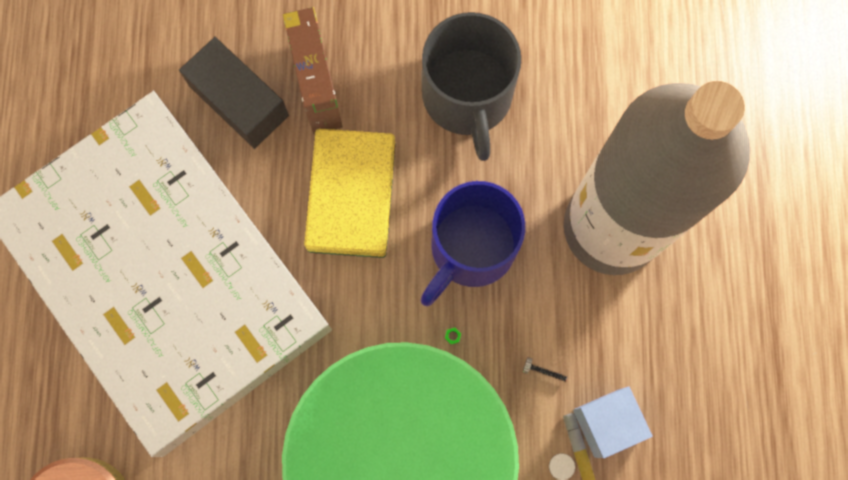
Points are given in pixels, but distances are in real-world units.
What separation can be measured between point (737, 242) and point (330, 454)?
1.301 ft

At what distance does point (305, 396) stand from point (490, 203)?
227mm

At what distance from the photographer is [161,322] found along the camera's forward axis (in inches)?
31.63

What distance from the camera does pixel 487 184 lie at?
79.0 cm

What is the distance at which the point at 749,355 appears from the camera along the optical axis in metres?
0.84

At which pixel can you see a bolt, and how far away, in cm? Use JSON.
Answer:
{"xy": [542, 370], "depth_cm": 82.7}

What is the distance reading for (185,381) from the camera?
0.79 m

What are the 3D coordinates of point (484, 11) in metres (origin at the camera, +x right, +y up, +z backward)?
(0.056, 0.211, -0.904)

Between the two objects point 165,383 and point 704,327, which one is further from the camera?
point 704,327

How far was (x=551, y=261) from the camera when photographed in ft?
2.81

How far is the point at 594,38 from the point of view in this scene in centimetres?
89.9

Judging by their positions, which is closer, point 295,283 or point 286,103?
point 295,283

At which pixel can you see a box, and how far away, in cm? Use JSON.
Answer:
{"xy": [156, 275], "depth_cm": 81.1}

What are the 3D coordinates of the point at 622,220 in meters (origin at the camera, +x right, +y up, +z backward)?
(0.140, 0.014, -0.690)

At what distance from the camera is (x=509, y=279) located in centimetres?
85.2

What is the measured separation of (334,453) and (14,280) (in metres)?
0.32

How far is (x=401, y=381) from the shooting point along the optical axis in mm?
817

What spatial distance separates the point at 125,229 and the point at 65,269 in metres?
0.06

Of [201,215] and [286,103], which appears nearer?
[201,215]
